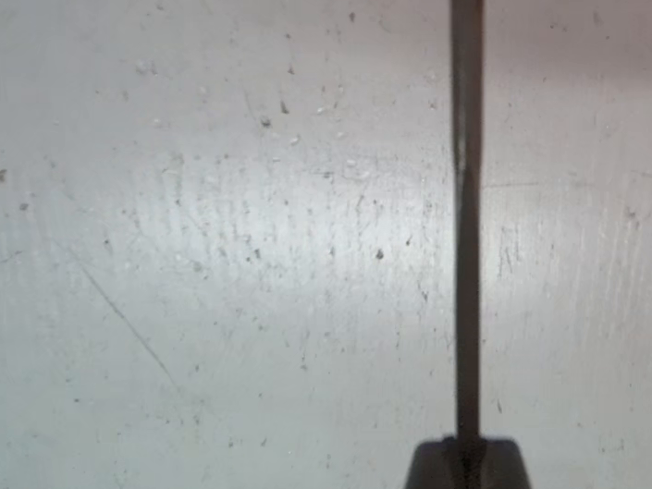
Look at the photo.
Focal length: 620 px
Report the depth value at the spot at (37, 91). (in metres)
It's roughly 0.181 m from the lens.
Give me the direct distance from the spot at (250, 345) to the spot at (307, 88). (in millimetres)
They're about 77 mm apart.
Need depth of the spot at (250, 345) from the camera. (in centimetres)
Close to 20.2 cm.
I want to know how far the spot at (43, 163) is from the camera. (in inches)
7.5 in or so.
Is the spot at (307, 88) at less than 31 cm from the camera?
Yes
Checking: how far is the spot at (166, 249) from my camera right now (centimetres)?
Approximately 19.4 cm.
